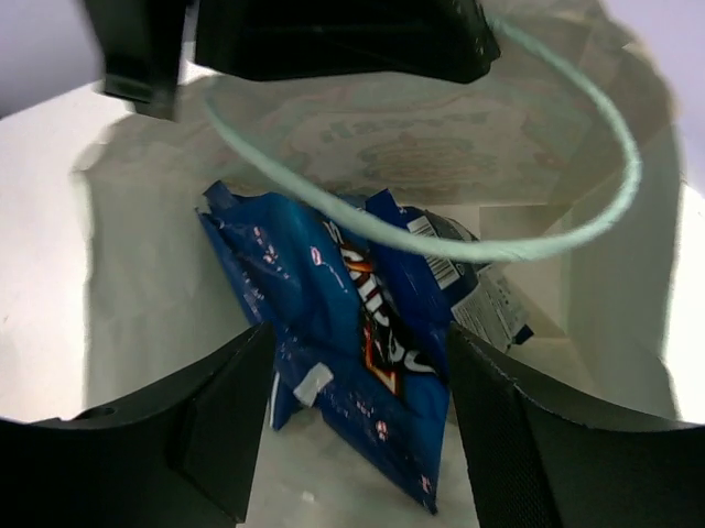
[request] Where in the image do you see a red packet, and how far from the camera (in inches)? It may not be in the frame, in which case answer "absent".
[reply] absent
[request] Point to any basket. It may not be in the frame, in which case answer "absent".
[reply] absent
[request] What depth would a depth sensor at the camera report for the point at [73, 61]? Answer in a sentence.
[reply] I'd say 20.0 inches.
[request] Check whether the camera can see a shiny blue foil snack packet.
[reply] yes
